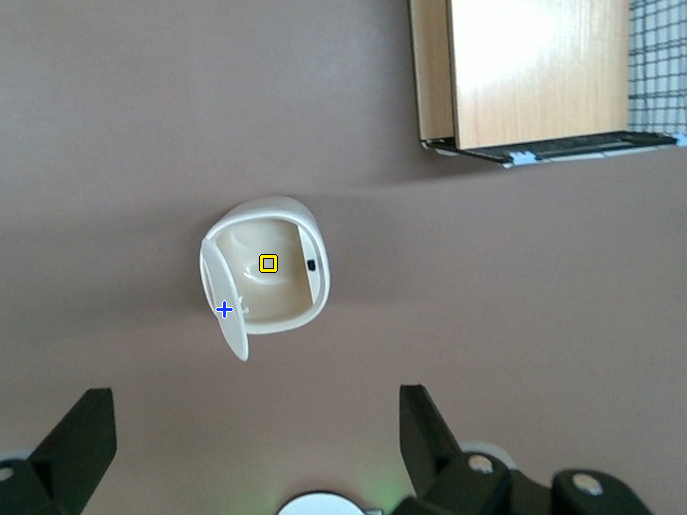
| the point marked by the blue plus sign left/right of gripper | left |
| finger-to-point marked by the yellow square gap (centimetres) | 39.5 |
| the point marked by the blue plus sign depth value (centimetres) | 50.5 |
